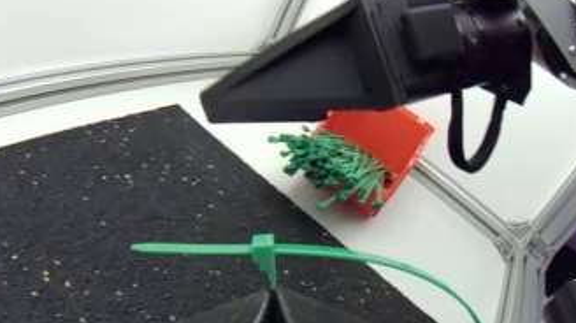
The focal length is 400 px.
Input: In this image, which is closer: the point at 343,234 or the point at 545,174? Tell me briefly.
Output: Looks like the point at 343,234.
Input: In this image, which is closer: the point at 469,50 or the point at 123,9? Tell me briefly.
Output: Looks like the point at 469,50.
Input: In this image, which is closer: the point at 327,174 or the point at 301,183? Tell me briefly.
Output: Looks like the point at 327,174.
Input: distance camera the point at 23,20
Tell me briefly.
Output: The camera is 16.6 inches from the point at 23,20.
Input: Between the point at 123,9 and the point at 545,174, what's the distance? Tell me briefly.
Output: That's roughly 31.5 inches.
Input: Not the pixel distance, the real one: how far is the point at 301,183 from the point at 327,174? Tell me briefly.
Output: Around 4.1 inches.
